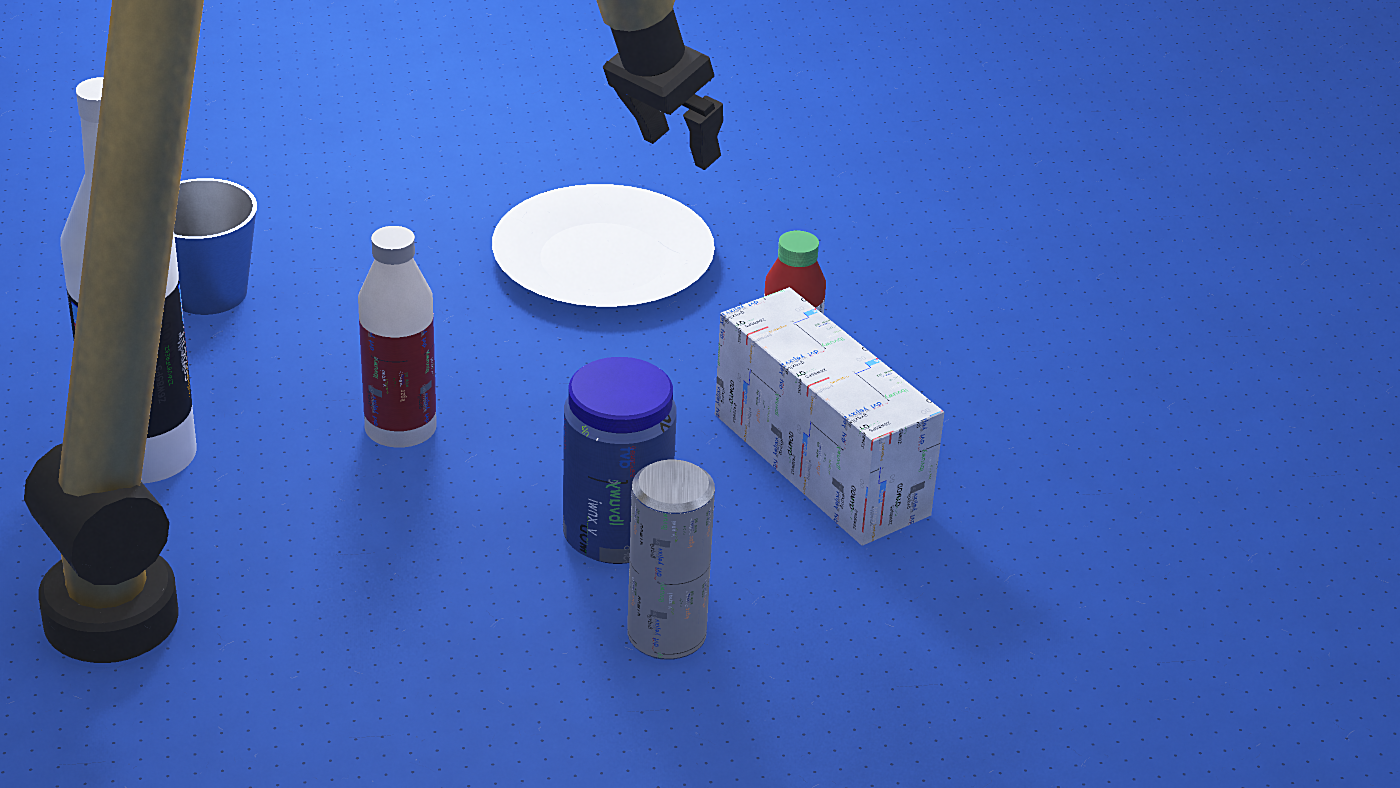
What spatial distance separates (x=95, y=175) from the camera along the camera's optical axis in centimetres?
142.7

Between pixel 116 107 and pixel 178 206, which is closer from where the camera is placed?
pixel 116 107

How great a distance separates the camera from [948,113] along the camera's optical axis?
86.63 inches

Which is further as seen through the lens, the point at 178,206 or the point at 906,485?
the point at 178,206

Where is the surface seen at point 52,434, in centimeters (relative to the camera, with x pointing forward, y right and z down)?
(177.0, -47.4, 3.0)

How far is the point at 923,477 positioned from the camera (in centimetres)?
170.7

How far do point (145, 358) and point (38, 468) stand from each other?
0.127 meters

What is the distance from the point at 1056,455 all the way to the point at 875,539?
0.578 ft

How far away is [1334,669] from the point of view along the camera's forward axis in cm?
162.5

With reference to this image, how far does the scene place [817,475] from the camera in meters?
1.726

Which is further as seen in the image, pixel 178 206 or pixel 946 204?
pixel 946 204

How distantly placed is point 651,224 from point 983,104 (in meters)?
0.382

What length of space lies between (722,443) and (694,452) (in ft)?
0.079

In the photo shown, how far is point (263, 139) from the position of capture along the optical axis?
6.937ft

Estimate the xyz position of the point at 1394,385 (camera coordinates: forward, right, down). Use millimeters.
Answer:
(1890, 543, -7)

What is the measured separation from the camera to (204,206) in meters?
1.918

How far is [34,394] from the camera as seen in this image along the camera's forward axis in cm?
180.8
